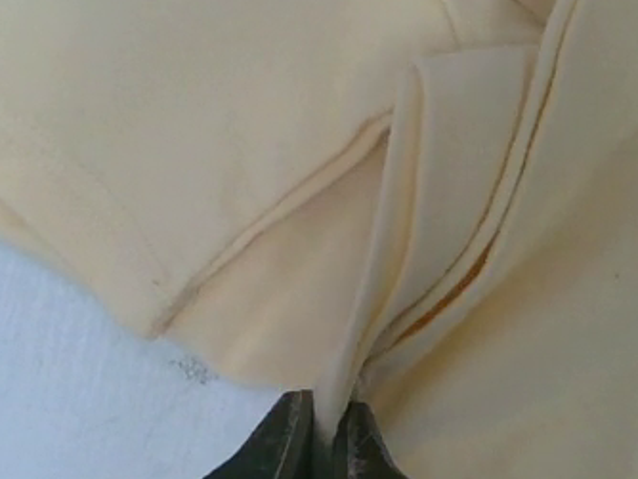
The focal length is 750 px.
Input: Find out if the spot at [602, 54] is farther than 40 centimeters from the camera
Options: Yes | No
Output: No
